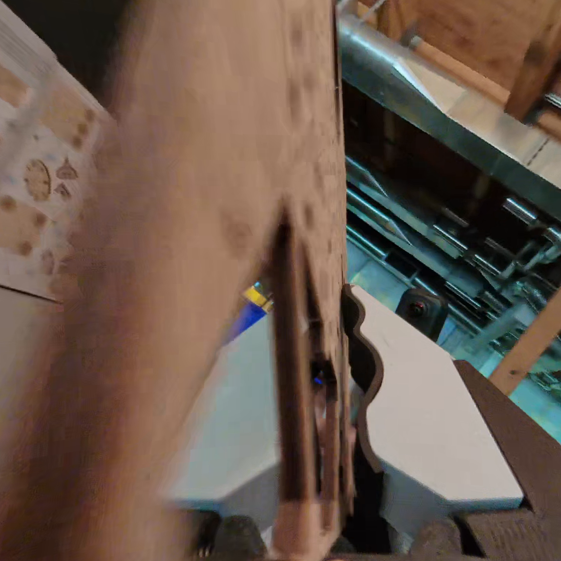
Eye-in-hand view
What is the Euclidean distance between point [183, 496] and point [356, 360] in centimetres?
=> 5.6 cm
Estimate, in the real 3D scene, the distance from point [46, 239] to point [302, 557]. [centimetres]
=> 37.3 cm
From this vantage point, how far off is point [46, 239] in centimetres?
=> 36.5 cm
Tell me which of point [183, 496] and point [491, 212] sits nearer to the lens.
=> point [183, 496]
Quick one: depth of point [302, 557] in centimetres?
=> 5.1 cm
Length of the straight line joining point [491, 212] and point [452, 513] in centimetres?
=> 476.4 cm
